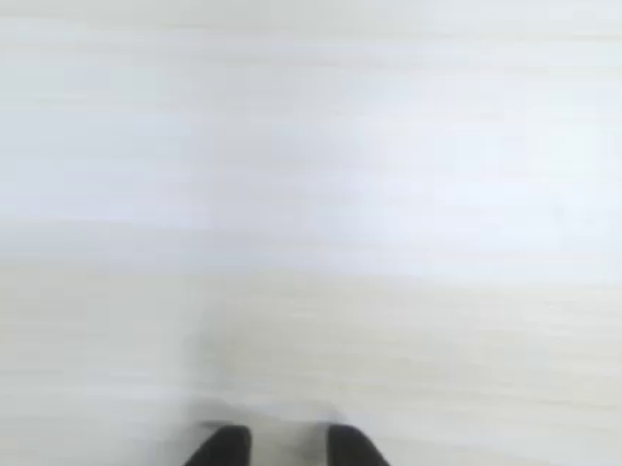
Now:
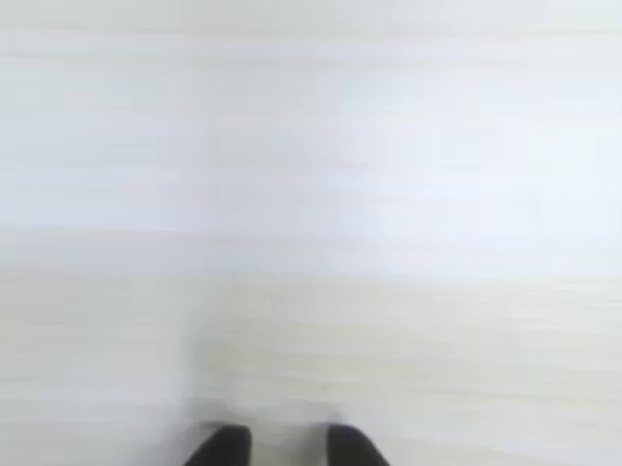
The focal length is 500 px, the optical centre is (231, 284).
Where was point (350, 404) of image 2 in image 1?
[352, 404]
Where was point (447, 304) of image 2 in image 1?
[451, 305]
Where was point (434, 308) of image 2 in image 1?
[437, 309]
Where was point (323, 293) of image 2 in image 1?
[326, 292]
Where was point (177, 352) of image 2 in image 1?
[178, 350]
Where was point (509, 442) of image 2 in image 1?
[511, 444]
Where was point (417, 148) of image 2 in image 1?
[422, 148]
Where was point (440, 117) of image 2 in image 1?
[446, 117]
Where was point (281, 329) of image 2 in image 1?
[283, 328]
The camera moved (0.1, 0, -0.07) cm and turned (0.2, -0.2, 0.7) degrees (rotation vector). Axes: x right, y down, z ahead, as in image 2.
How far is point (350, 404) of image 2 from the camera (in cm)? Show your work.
Match in image 1: (352, 404)
Lens distortion: small
Corrected for the turn = (352, 404) rotated by (-0.2, 0.2, -0.7) degrees = (355, 404)
Shift in x = 355 − 350 = 5 px, too small to triangulate
Depth by eye ≈ 12.1 cm
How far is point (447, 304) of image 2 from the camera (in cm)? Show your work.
Match in image 1: (451, 305)
Lens distortion: small
Corrected for the turn = (451, 305) rotated by (-0.2, 0.2, -0.7) degrees = (453, 304)
Shift in x = 453 − 447 = 6 px, too small to triangulate
Depth by eye ≈ 12.0 cm
